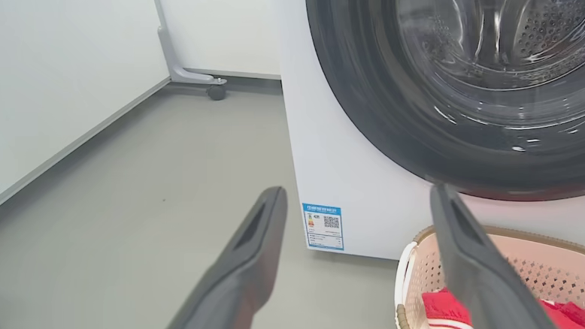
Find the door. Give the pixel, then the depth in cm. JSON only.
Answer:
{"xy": [359, 56], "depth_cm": 40.5}

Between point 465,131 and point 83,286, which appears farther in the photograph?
point 83,286

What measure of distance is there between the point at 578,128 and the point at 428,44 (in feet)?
0.625

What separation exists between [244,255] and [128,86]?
3.661 ft

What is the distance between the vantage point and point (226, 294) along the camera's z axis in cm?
7.3

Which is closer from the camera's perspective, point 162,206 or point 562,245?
point 562,245

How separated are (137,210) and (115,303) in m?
0.222

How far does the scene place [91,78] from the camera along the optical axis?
95.1cm

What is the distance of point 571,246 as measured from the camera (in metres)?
0.442

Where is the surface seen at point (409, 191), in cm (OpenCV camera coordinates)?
(16.6, 3.9, 51.2)

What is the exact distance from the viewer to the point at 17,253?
77.1 cm

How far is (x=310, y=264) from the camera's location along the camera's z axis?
65.8 centimetres

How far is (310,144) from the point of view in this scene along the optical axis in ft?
1.713

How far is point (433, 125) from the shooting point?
0.418 m

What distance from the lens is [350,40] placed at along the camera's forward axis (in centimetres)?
39.8

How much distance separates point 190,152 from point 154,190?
15.0cm

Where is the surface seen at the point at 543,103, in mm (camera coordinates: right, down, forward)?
(299, -71, 396)

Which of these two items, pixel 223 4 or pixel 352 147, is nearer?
pixel 352 147
